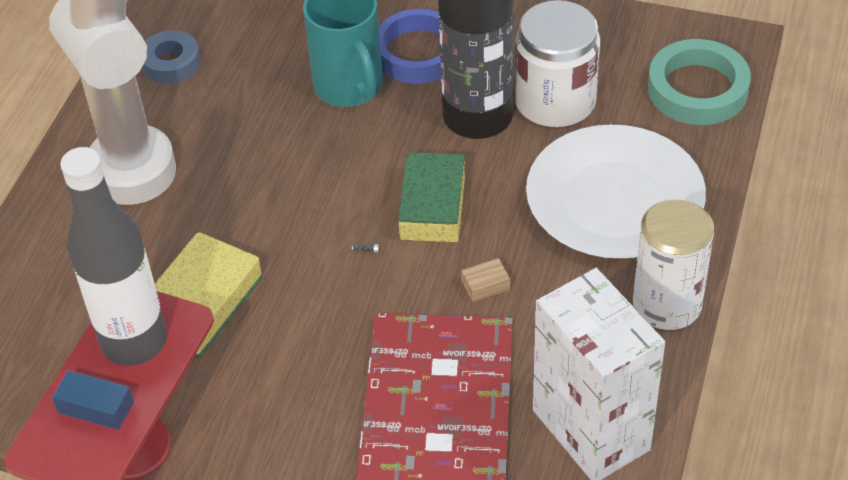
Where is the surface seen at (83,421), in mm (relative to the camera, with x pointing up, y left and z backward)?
(-155, 290, -1343)

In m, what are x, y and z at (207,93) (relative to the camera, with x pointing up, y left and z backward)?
(0.161, 0.238, -1.736)

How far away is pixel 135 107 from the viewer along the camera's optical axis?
5.141 ft

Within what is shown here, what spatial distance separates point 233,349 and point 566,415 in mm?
336

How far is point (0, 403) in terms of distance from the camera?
1.481 m

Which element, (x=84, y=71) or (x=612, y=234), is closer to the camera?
(x=84, y=71)

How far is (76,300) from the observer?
1.557 metres

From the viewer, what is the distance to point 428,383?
1466 millimetres

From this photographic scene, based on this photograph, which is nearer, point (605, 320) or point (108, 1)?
point (605, 320)

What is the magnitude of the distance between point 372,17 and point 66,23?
0.324 meters

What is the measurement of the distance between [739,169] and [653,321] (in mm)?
231

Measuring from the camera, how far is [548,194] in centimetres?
160.8

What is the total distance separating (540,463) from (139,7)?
763 millimetres

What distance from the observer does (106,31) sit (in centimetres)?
146.7

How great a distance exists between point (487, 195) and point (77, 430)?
1.657ft

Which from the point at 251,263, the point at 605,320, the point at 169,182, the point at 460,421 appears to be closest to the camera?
the point at 605,320

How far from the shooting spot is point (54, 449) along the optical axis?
132.6 centimetres

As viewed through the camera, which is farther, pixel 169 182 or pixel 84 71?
pixel 169 182

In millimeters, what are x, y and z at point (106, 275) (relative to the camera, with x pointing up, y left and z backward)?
(-29, 258, -1281)

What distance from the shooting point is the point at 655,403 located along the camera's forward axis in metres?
1.362

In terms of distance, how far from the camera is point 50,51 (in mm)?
2857

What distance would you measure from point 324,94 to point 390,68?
0.080 meters

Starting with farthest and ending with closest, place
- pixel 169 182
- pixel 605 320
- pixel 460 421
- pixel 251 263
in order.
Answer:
pixel 169 182 > pixel 251 263 > pixel 460 421 > pixel 605 320
